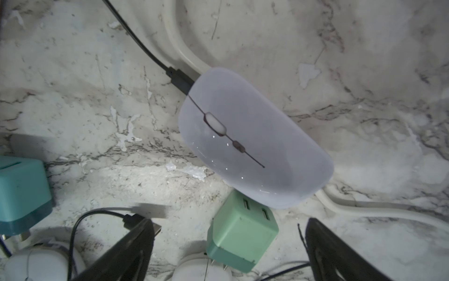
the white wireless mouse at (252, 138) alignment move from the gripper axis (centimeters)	right 1.5; up 4.8
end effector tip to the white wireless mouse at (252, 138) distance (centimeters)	5.4
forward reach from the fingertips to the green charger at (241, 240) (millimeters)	7
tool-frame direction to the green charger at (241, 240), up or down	down
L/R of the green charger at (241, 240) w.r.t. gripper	right
